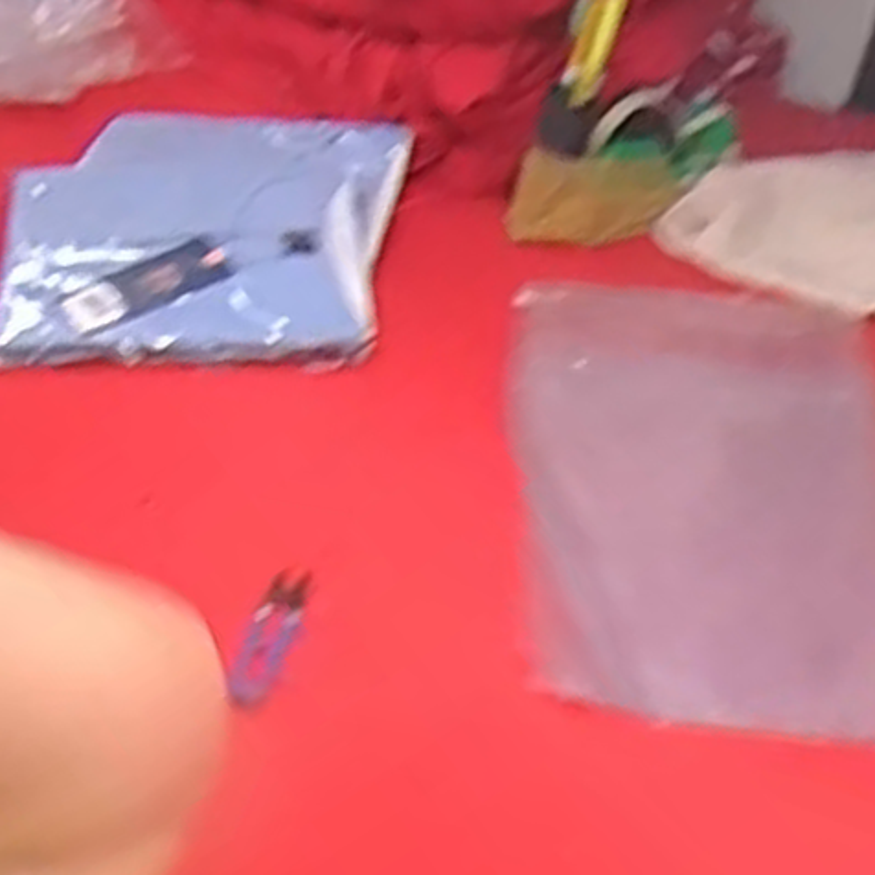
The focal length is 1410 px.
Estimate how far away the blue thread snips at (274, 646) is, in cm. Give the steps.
Opposite edges: (299, 572), (238, 707)
Physical size ≈ 8.0 cm
Apparent size = √((299 - 238)² + (707 - 572)²) = 148 px
Depth = focal length × physical size / apparent size = 1410 × 8.0 / 148 = 76.2 cm
